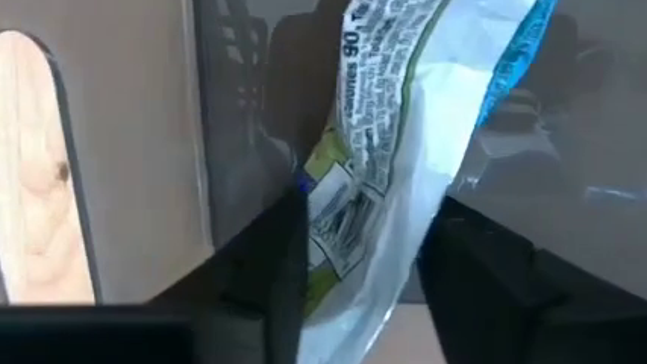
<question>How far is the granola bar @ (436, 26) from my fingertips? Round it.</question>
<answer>The granola bar @ (436, 26) is 4 centimetres away.</answer>
